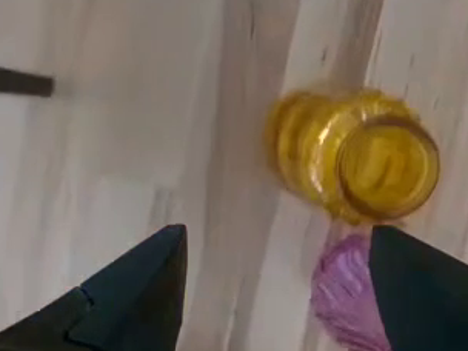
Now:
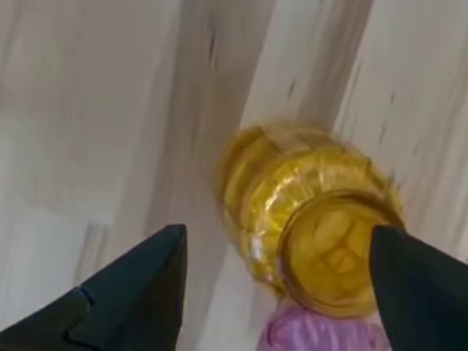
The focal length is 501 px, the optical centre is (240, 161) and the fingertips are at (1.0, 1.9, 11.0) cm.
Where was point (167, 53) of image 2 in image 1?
[214, 36]
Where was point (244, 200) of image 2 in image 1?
[299, 140]
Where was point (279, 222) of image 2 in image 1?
[332, 150]
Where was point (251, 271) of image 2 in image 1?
[307, 199]
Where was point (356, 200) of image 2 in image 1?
[396, 124]
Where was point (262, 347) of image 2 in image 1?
[316, 280]
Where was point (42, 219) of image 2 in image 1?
[116, 188]
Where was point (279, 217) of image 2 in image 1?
[331, 147]
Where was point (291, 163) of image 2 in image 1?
[336, 107]
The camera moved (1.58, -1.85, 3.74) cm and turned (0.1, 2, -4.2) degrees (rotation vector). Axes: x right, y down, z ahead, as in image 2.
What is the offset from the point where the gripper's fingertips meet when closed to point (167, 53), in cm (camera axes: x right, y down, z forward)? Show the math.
Same point in image 1: (214, 36)
Lens distortion: small
Without the rotation = (214, 36) rotated by (-0.1, -2, 4.2) degrees = (206, 34)
Disparity in x = 206 - 167 = 39 px
Pixels from centre = 206 - 240 = -34 px
Depth = (focal length · move right - pixels from centre · move ahead) / disparity = (501 · 1.58 - (-34) · 3.74) / 39 = (791.58 - (-127.16)) / 39 = 918.74 / 39 = 23.6 cm
Right of the camera = (x - centre x) · depth / focal length = (167 - 240) · 23.6 / 501 = -3.4 cm
Down from the camera = (y - centre y) · depth / focal length = (53 - 161) · 23.6 / 501 = -5.1 cm
From the fingertips = (right, down, depth) - fingertips = (-3.4, -5.1, 23.6) - (1.0, 1.9, 11.0) = (-4.4, -7.0, 12.6) cm
Between the fingers? no
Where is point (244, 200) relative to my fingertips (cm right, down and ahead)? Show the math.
Same point in image 1: (299, 140)
Lens distortion: small
Without the rotation = (299, 140) rotated by (-0.1, -2, 4.2) degrees = (283, 145)
Disparity in y = 145 - 200 = -55 px
Pixels from centre = 145 - 161 = -16 px
Depth = (focal length · move down - pixels from centre · move ahead) / disparity = (501 · (-1.85) - (-16) · 3.74) / (-55) = (-926.85 - (-59.84)) / (-55) = -867.01 / (-55) = 15.8 cm
Right of the camera = (x - centre x) · depth / focal length = (244 - 240) · 15.8 / 501 = 0.1 cm
Down from the camera = (y - centre y) · depth / focal length = (200 - 161) · 15.8 / 501 = 1.2 cm
From the fingertips = (right, down, depth) - fingertips = (0.1, 1.2, 15.8) - (1.0, 1.9, 11.0) = (-0.9, -0.7, 4.8) cm
Between the fingers? no
